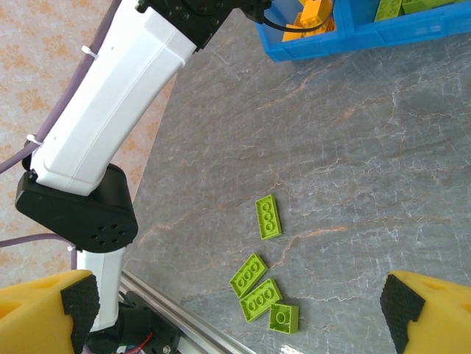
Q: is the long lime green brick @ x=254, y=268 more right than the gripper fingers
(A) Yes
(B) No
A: (A) Yes
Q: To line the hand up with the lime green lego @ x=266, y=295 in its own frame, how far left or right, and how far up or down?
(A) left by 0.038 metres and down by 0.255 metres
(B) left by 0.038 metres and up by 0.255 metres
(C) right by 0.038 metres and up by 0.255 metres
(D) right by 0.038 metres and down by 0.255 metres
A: (D) right by 0.038 metres and down by 0.255 metres
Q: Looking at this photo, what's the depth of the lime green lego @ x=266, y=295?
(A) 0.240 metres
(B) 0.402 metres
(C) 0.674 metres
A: (B) 0.402 metres
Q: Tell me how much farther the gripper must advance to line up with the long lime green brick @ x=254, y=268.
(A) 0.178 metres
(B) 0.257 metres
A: (B) 0.257 metres
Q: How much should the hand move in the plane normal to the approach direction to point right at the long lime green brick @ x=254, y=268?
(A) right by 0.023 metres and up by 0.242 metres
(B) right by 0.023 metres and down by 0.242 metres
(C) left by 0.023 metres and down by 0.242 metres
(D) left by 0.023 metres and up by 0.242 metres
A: (B) right by 0.023 metres and down by 0.242 metres
